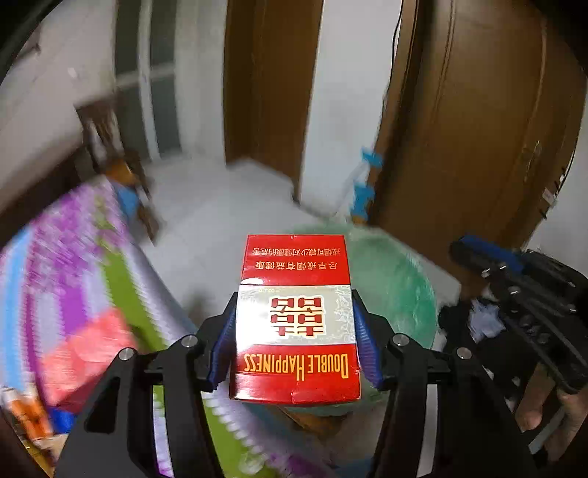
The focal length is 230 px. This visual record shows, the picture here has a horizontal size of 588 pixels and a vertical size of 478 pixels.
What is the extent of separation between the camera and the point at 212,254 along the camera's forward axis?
1.22 m

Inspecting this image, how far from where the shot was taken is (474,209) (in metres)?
0.95

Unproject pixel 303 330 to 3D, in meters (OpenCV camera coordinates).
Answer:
(0.003, 0.037, 0.092)

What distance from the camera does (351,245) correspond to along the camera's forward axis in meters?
0.33

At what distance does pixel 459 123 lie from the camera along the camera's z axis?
79.3 cm

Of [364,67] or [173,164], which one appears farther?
[173,164]

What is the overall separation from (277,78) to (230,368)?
179.2 cm

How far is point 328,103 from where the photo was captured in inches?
41.45

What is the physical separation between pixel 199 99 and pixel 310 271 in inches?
93.03

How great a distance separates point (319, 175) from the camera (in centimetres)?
137.4

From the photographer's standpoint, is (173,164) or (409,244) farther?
(173,164)

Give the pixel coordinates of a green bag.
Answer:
(397, 279)

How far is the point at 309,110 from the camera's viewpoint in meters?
1.15

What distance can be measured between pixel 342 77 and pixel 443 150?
2.139 feet

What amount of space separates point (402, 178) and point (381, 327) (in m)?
1.32

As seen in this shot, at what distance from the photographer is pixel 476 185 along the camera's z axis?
0.89m

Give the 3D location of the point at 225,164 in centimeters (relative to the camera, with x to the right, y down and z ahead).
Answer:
(-67.0, -75.9, 199.9)

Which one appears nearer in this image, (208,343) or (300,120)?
(208,343)
